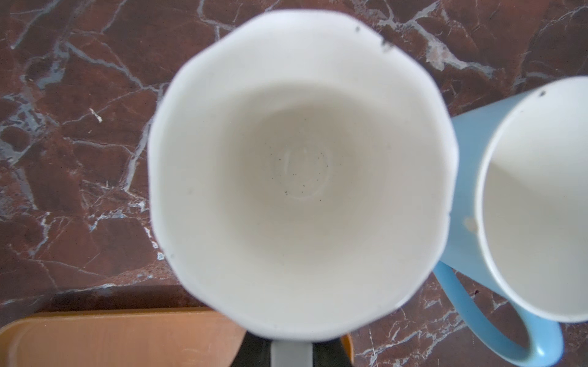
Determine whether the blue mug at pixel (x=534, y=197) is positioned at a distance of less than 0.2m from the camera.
yes
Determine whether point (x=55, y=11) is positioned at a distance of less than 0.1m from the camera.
no
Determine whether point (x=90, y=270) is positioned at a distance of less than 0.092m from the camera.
no
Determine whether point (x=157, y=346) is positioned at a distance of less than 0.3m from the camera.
yes
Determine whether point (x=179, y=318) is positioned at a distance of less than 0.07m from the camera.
no
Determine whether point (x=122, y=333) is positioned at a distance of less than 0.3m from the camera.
yes
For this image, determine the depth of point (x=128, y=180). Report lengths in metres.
0.161m
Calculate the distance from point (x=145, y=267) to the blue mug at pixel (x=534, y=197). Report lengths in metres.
0.256m
